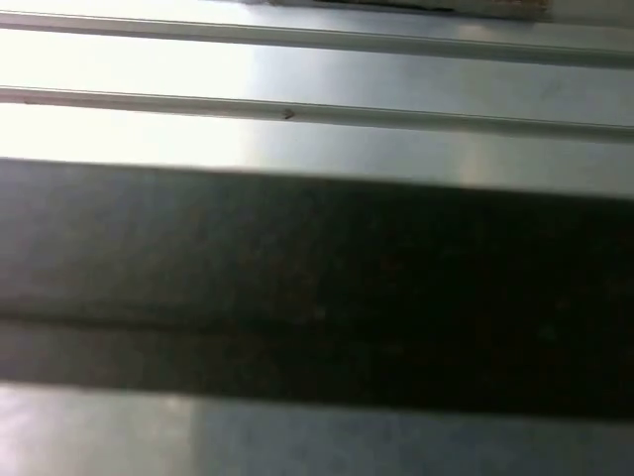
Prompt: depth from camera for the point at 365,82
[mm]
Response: Around 200 millimetres.

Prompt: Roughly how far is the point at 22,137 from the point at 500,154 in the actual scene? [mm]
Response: Around 238 millimetres.

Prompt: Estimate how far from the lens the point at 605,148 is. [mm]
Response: Around 195 millimetres.

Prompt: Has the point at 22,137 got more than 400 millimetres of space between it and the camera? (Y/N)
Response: N.

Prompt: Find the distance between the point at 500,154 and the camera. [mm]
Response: Around 195 millimetres.

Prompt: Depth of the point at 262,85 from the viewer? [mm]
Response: Around 201 millimetres.

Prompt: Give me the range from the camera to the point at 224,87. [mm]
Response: Around 201 millimetres.

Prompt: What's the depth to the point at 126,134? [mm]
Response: Around 197 millimetres.

